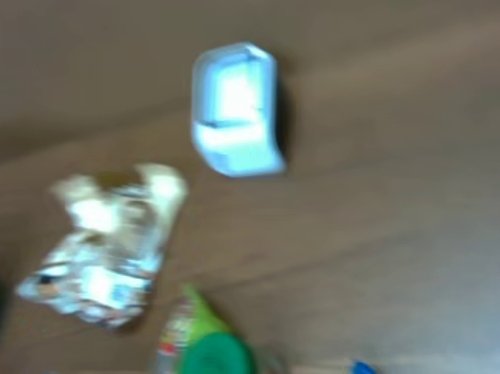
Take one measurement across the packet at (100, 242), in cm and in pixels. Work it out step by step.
Real span ≈ 17.5 cm
Edges: (75, 314), (122, 181)
Span in pixels = √((122 - 75)² + (314 - 181)²) = 141 px
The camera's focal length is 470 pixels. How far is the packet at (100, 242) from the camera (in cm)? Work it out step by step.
Depth = focal length · real span / span in pixels = 470 · 17.5 / 141 = 58.3 cm
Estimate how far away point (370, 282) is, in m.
0.444
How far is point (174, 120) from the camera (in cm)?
67.1
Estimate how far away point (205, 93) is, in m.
0.541
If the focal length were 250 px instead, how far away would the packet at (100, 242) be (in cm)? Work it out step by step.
Depth = focal length · real span / span in pixels = 250 · 17.5 / 141 = 31.0 cm
